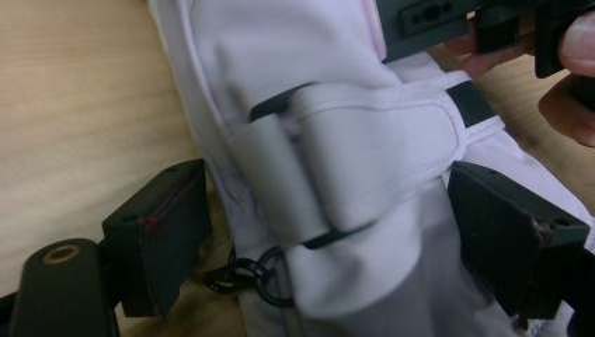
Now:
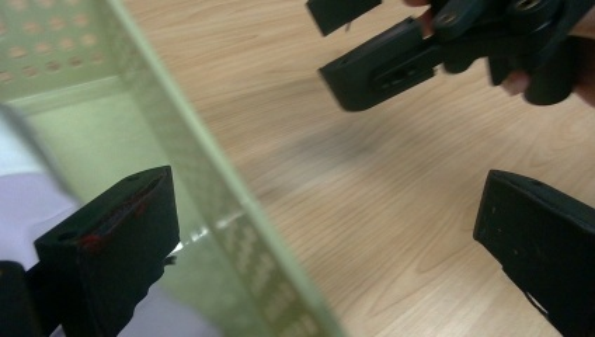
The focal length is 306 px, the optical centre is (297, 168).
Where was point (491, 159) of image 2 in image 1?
hidden
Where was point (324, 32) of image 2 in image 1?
moved
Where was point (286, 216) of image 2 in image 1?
out of view
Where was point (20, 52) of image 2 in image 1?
out of view
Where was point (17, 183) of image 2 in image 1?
out of view
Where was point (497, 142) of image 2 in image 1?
hidden
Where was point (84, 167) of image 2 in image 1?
out of view
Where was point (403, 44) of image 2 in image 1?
moved
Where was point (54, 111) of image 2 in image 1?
out of view
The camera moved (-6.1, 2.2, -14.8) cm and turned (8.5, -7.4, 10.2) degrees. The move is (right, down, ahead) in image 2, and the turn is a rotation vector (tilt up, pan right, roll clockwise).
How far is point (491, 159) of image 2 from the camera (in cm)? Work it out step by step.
Same point in image 1: hidden, so can't triangulate
Depth ≈ 29.6 cm
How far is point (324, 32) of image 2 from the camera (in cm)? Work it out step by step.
Same point in image 1: it moved, so can't triangulate
Depth ≈ 19.3 cm
